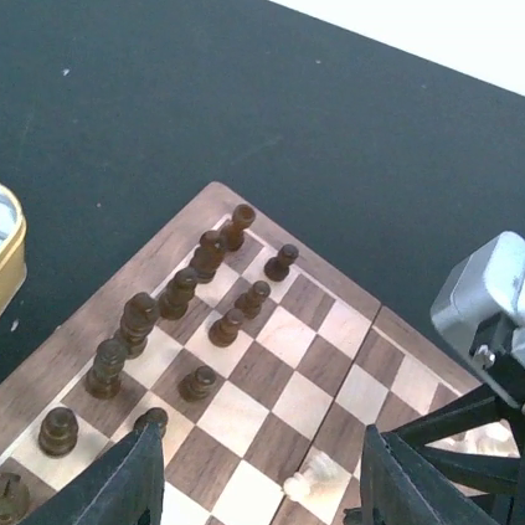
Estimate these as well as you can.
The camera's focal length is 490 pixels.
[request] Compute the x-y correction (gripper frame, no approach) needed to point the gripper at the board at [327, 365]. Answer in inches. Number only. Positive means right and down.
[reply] [1.4, 3.9]
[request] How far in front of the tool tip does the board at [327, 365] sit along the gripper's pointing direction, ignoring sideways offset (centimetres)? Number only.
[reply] 17.5
